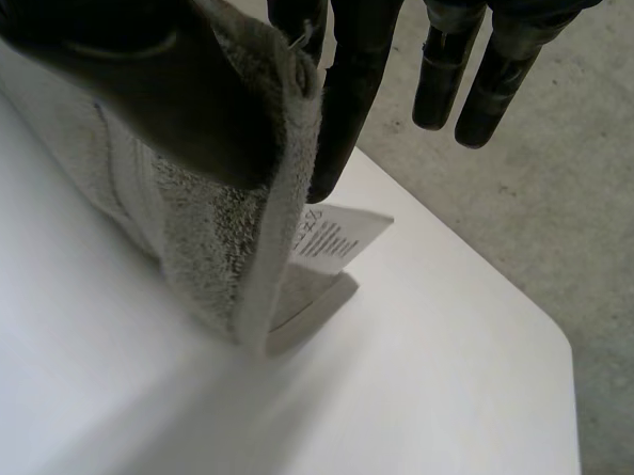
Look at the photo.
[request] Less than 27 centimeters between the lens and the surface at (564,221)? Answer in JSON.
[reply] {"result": false}
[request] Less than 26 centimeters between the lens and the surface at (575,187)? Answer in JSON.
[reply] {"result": false}
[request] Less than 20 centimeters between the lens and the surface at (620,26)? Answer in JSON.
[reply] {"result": false}
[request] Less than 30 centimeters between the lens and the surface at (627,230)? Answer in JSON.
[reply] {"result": false}
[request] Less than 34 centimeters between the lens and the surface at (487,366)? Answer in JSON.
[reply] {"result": false}
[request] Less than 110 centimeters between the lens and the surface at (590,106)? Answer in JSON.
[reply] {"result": true}
